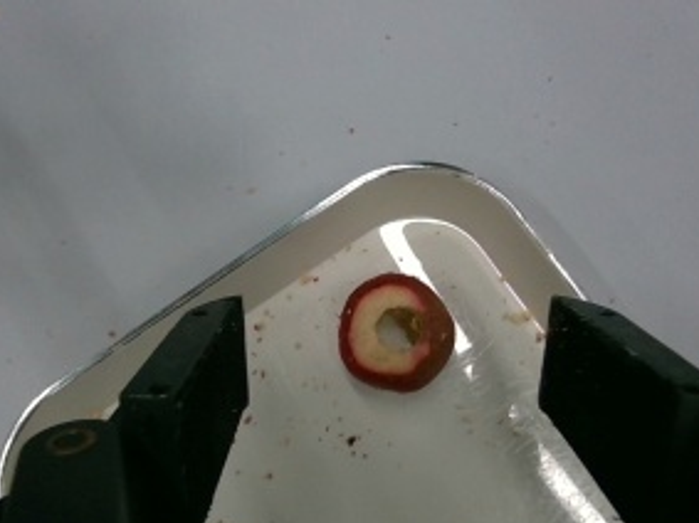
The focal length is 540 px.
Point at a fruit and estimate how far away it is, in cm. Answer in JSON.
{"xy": [396, 321], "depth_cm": 13.2}
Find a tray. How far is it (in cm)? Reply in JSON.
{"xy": [393, 492], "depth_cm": 13.8}
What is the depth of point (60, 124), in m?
0.169
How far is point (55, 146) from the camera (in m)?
0.168
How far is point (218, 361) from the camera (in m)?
0.083
